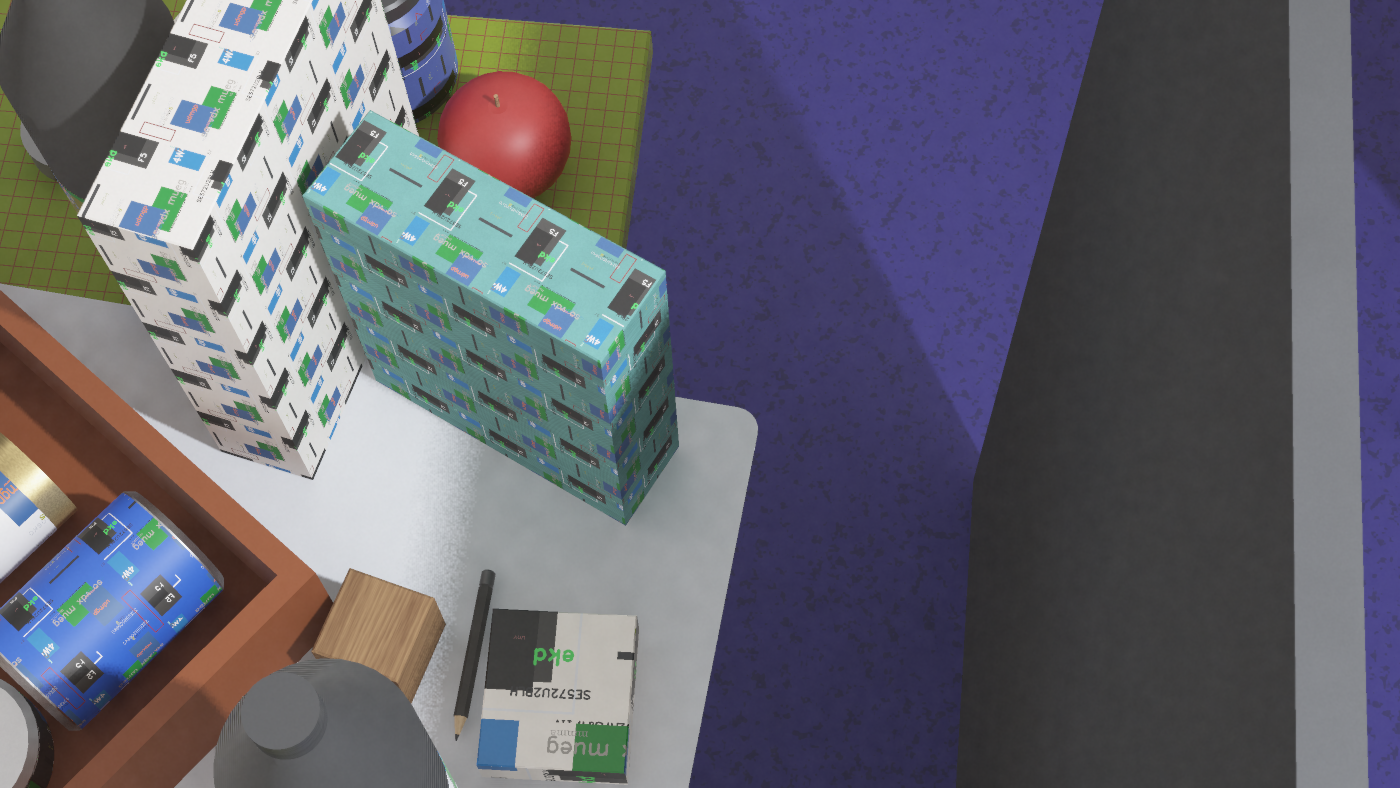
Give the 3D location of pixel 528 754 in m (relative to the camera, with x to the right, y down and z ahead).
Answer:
(-0.088, 0.186, 1.070)

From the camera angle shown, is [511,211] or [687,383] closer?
[511,211]

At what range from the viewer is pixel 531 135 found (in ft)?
3.86

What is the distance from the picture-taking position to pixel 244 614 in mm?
1053

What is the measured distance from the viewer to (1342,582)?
0.61m

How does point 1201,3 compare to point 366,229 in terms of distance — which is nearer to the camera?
point 1201,3

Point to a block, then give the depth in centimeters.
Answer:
[382,629], 107.6 centimeters

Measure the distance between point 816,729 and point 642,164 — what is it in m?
0.60

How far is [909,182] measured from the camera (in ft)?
6.74

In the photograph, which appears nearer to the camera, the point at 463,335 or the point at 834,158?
the point at 463,335

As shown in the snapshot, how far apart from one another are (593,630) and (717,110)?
107.9cm

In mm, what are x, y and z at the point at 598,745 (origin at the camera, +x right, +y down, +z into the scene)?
(-52, 181, 1071)

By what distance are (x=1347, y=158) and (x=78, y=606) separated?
2.222 ft

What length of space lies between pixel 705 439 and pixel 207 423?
0.27 metres

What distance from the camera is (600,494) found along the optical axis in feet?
3.69

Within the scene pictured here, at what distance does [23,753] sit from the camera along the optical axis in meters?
1.06

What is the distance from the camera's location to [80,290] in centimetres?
121.6

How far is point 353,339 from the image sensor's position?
1.16 m
